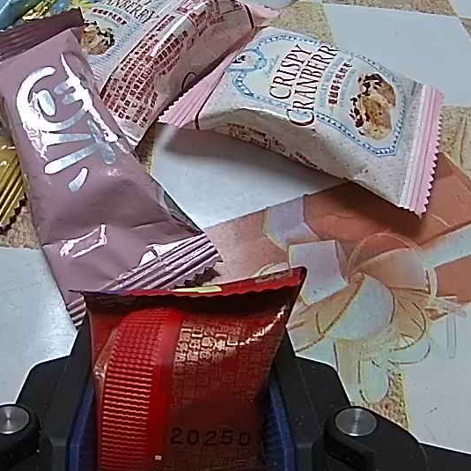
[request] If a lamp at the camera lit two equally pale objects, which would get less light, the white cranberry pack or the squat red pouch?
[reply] the white cranberry pack
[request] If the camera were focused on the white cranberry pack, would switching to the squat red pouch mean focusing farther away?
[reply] no
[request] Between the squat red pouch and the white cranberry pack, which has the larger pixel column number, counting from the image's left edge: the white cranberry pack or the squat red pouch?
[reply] the white cranberry pack
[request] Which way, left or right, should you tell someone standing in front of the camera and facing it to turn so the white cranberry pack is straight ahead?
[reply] left
